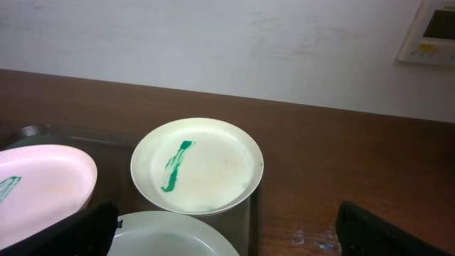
- the back plate how wide
A. 9.7 cm B. 18.7 cm
- B. 18.7 cm
- Tell me the distance between the camera and the pale wall panel.
A. 6.9 cm B. 13.3 cm C. 49.1 cm D. 25.5 cm
- C. 49.1 cm
- How much distance separates the camera from the back plate?
A. 35.0 cm B. 23.2 cm C. 52.7 cm D. 15.4 cm
- A. 35.0 cm
